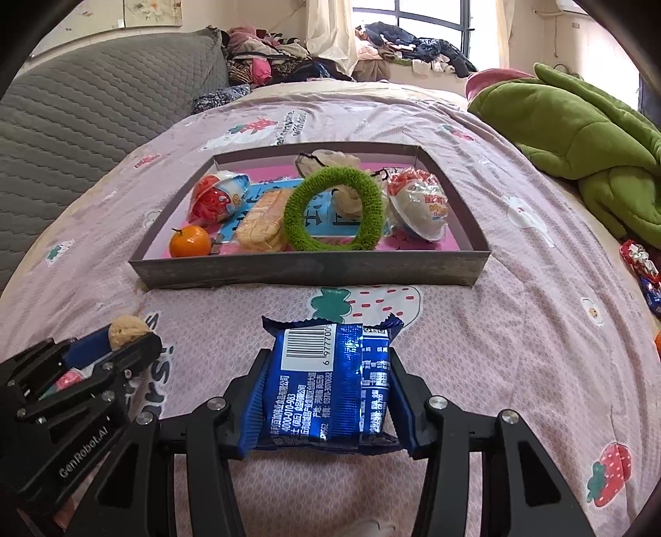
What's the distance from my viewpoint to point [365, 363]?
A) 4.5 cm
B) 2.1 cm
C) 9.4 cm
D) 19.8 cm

C)

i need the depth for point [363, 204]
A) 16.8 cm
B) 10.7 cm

A)

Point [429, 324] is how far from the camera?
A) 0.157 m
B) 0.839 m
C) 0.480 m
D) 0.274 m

A)

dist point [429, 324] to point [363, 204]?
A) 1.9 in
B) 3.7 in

B)

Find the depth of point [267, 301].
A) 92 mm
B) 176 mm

B)

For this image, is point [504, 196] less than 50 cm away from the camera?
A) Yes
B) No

A)

